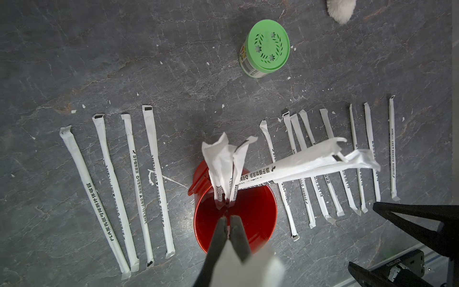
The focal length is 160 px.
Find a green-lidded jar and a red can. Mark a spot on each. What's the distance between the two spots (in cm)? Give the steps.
Green-lidded jar: at (265, 49), depth ≈ 23.6 cm
Red can: at (255, 216), depth ≈ 21.3 cm
Offset in the image plane ≈ 22.0 cm
Depth offset = 23.6 − 21.3 = 2.3 cm
Straight-line distance = √(offset in the image plane² + depth offset²) = √(22.0² + 2.3²) = 22.1 cm
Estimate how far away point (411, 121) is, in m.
0.39
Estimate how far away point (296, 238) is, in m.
0.33
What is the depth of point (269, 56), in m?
0.24
